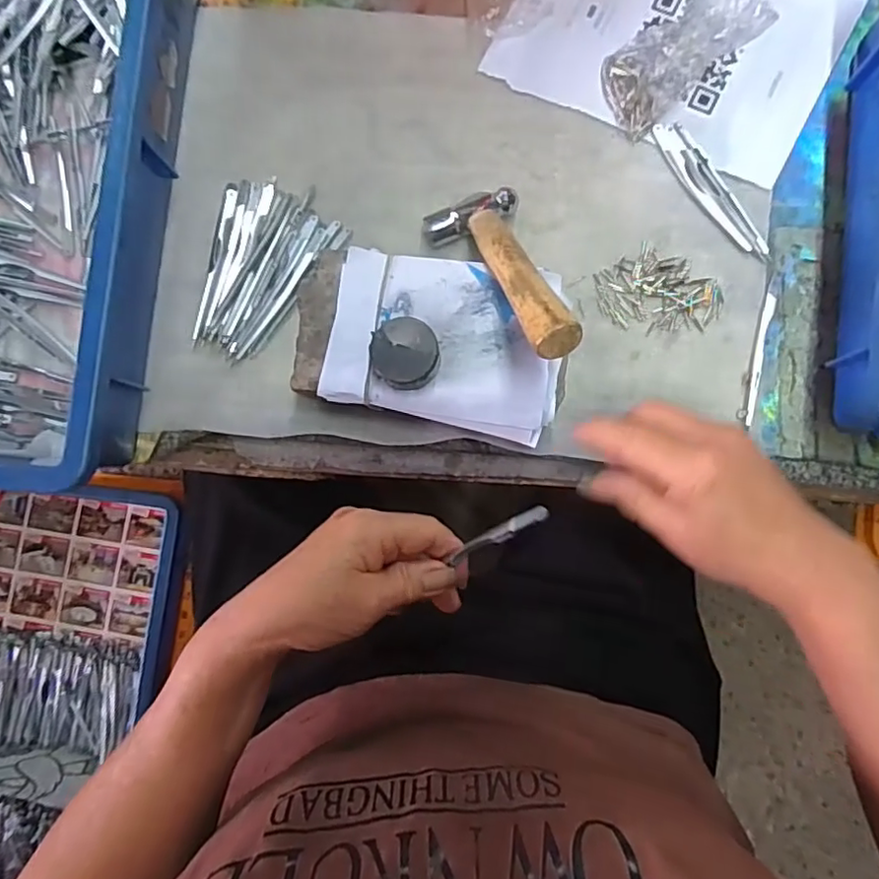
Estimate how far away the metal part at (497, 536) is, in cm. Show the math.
Edge pixels: (447, 563), (547, 508)
Real size across the view ~ 5.8 cm
Size in pixels = sqrt((547 - 447)**2 + (563 - 508)**2) = 114 px
Focal length ~ 600 px
Distance = focal length * real size / size in pixels = 600 * 5.8 / 114 = 30.5 cm
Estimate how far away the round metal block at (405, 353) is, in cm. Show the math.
Edge pixels: (404, 316), (404, 390)
Real size across the view ~ 4.3 cm
Size in pixels = 390 - 316 = 74 px
Distance = focal length * real size / size in pixels = 600 * 4.3 / 74 = 34.9 cm
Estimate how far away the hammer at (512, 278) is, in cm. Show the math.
Edge pixels: (468, 196), (548, 360)
Real size across the view ~ 10.4 cm
Size in pixels = sqrt((548 - 468)**2 + (360 - 196)**2) = 182 px
Distance = focal length * real size / size in pixels = 600 * 10.4 / 182 = 34.3 cm
